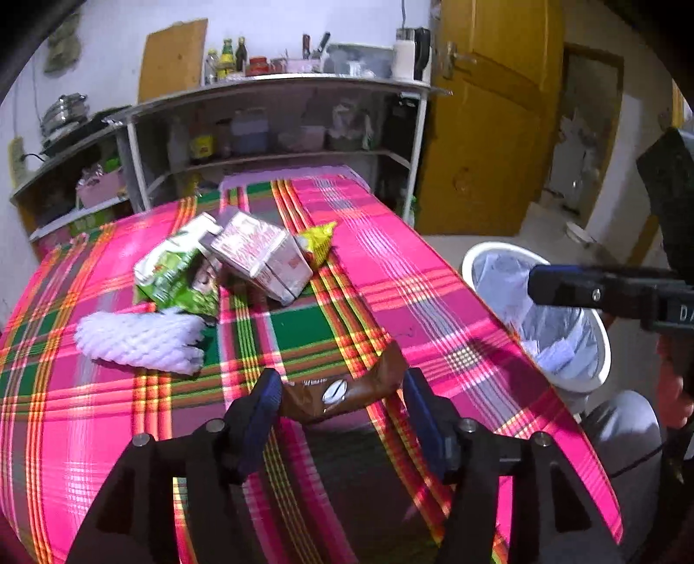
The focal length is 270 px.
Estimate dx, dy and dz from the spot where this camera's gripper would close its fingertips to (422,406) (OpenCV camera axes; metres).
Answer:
(0.029, 0.003, -0.041)

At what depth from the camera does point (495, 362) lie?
0.16 m

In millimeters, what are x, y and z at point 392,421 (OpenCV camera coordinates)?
(26, 64, 134)

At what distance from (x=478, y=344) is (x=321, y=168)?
1.05 metres

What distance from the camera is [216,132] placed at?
2.833 feet

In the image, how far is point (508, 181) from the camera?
114.2cm

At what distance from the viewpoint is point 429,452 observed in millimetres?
76

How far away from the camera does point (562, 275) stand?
10.0 centimetres

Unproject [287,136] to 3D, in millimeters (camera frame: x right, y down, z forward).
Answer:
(-241, -707, 953)

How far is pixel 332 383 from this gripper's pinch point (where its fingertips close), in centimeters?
1.7

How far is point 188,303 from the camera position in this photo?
157mm

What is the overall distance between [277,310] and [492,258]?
12.07 inches

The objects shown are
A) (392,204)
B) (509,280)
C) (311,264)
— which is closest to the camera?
(311,264)

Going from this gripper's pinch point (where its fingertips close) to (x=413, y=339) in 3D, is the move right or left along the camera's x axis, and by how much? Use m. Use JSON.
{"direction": "right", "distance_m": 0.047}

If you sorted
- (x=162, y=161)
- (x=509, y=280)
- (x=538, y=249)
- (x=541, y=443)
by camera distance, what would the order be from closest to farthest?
1. (x=541, y=443)
2. (x=509, y=280)
3. (x=162, y=161)
4. (x=538, y=249)

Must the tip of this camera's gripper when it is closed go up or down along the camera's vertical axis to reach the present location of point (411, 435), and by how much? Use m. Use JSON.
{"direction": "down", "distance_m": 0.036}

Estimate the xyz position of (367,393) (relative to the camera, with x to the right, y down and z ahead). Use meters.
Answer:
(0.012, 0.049, 0.139)

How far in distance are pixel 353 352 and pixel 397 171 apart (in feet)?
3.74

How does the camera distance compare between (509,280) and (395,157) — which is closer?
(509,280)

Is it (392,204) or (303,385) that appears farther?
(392,204)

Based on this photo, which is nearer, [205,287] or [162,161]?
[205,287]

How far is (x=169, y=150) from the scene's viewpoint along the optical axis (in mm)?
801

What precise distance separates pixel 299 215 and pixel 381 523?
0.971 ft

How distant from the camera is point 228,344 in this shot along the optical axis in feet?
0.54

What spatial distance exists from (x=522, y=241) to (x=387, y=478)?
1774 mm

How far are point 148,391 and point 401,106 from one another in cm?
140.6

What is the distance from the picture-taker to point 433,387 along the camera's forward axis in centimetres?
14.9
